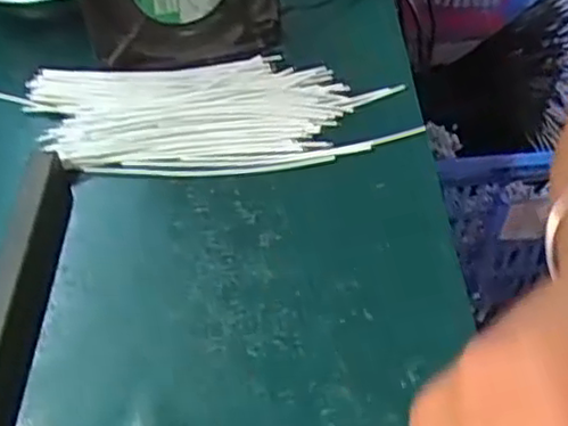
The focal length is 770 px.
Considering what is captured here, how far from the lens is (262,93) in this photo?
1.526ft

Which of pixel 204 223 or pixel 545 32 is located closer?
pixel 204 223

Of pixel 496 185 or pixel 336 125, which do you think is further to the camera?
pixel 496 185

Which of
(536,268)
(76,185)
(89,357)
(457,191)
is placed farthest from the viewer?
(536,268)

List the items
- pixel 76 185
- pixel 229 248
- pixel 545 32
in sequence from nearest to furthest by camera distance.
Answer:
pixel 229 248 < pixel 76 185 < pixel 545 32

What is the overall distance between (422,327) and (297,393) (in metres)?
0.066

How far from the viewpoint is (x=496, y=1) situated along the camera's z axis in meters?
1.503

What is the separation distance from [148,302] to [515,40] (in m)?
1.085

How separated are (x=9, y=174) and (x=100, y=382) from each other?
0.154 metres

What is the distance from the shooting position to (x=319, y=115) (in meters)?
0.457

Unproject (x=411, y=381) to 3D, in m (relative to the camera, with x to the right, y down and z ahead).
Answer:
(0.056, 0.073, 0.336)

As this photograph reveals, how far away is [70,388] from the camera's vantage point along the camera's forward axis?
341 mm

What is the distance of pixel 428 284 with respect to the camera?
37.4cm

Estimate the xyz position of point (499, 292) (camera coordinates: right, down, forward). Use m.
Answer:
(0.298, 0.110, 1.064)

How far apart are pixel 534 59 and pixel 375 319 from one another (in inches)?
41.96

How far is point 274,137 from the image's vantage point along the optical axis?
0.446 metres

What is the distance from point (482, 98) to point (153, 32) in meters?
0.931

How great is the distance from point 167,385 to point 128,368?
0.020 metres

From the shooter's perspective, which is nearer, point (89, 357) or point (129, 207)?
point (89, 357)

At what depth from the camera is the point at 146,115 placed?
454mm

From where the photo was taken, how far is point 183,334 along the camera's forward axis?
36.2 cm

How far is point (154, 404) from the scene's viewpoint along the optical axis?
1.102 ft

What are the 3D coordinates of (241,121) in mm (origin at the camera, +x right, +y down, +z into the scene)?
(-25, -54, 451)
